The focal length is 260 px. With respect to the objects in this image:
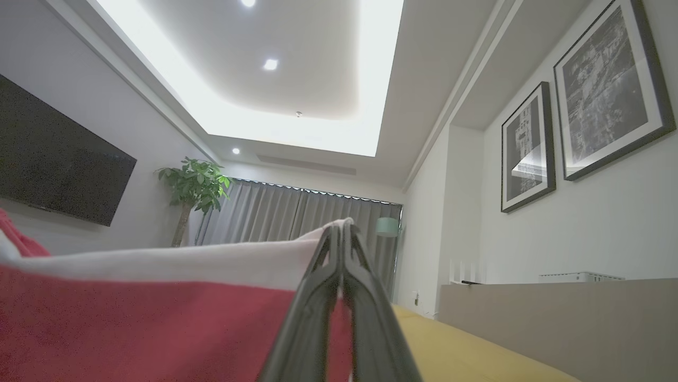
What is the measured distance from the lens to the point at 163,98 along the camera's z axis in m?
2.829

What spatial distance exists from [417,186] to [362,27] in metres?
1.795

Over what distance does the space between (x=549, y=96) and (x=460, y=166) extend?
0.754 metres

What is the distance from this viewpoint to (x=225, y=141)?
144.21 inches

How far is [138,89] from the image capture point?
8.268 ft

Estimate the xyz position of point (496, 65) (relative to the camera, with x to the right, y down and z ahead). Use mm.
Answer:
(939, -876, 1526)

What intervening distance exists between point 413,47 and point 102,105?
8.759 feet

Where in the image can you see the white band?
[186,265]

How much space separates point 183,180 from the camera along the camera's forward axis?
319.8 cm

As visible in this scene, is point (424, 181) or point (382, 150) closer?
point (424, 181)

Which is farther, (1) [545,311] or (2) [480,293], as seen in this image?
(2) [480,293]

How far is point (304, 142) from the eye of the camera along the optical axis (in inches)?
129.31

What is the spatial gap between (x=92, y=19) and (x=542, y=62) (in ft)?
10.479

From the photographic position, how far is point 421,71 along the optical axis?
1.944 m

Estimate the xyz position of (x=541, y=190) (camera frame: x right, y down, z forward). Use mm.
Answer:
(964, -103, 1222)

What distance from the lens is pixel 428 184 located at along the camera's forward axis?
8.234 feet

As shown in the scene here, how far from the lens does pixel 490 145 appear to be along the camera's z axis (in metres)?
1.923

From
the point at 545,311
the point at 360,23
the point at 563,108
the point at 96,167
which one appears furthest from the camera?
the point at 96,167
